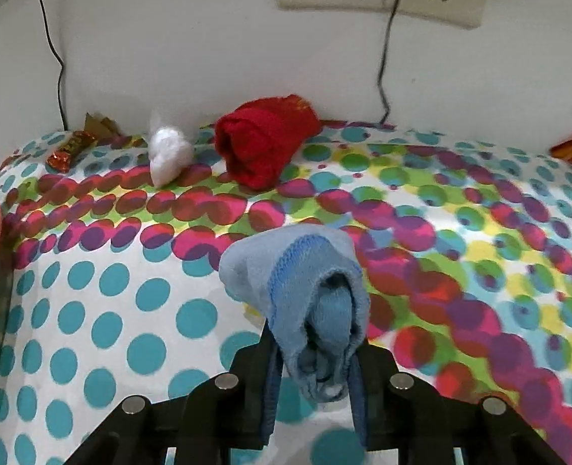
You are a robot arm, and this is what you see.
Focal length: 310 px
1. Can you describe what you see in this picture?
Black gripper fingers are at a light blue rolled cloth item on a polka-dotted surface, with a red bundle, a small white item and some small brownish items farther back near a pale wall.
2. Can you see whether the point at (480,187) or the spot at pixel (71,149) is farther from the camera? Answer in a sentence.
Comparing the spot at pixel (71,149) and the point at (480,187), the more distant object is the spot at pixel (71,149).
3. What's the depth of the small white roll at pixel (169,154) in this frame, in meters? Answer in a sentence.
The distance between the lens and the small white roll at pixel (169,154) is 0.228 m.
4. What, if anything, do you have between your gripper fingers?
A light blue rolled-up cloth item
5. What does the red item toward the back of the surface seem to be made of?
It seems to be made of soft fabric.
